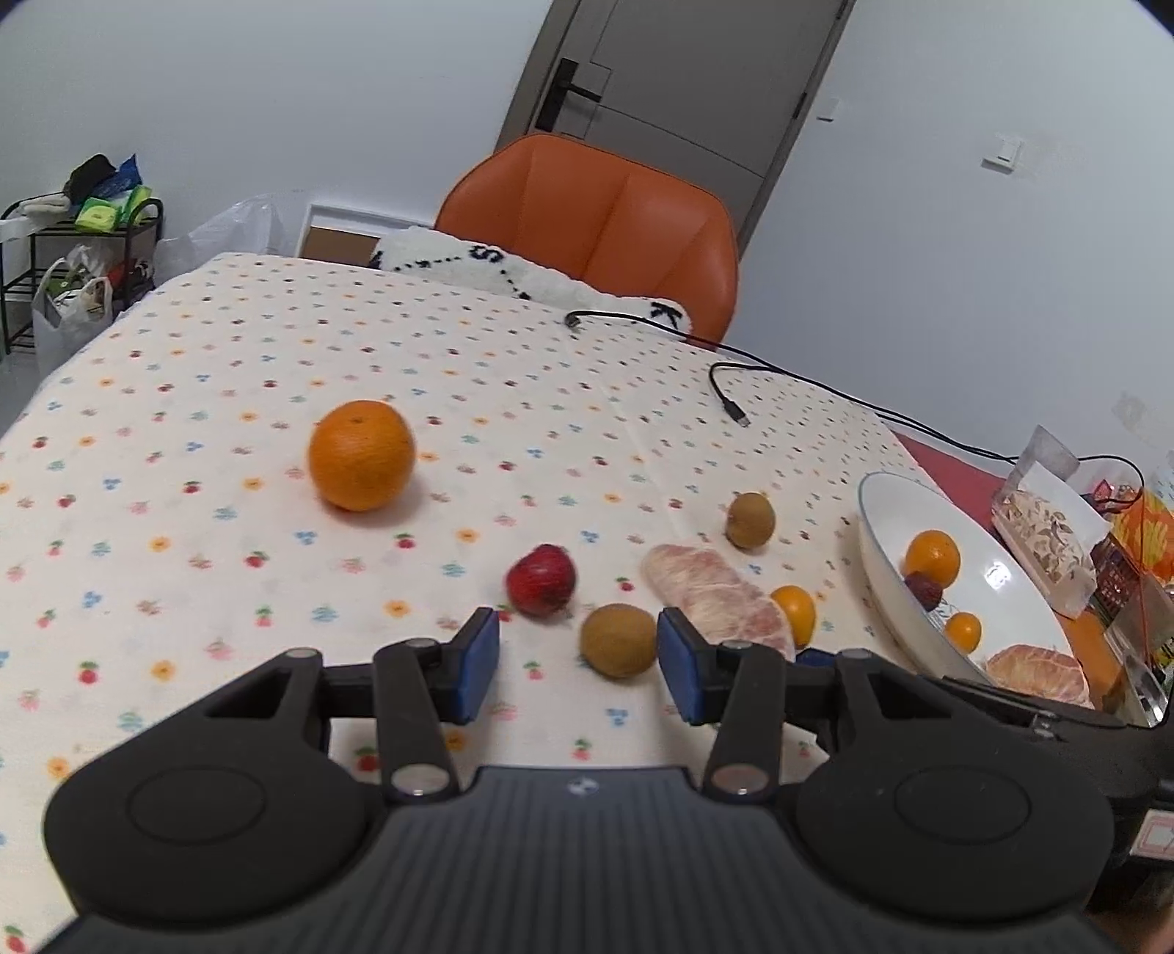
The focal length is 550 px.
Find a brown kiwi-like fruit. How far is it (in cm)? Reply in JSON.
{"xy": [617, 637], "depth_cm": 17.1}
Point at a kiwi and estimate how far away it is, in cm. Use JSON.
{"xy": [752, 514], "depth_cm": 26.0}
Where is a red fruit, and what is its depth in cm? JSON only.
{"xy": [540, 584], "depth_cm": 18.0}
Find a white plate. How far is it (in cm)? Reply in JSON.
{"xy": [899, 508], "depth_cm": 32.8}
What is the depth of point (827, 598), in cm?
26.1
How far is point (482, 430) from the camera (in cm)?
27.2
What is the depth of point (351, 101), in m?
1.143
